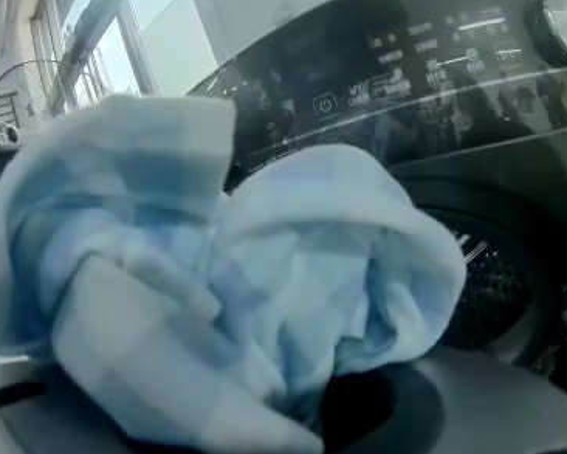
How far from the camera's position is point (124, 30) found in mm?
1274

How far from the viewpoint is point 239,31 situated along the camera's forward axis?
808 millimetres

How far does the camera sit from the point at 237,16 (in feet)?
2.531

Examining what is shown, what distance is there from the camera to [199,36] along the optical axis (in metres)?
1.174

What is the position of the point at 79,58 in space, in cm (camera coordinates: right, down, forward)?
(-221.1, -178.9, 162.5)

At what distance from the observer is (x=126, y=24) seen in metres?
1.244

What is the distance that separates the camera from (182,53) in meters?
1.284

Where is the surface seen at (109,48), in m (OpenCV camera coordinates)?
(-1.637, -1.646, 1.496)

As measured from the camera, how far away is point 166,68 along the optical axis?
4.589 ft

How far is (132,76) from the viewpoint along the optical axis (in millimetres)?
1530
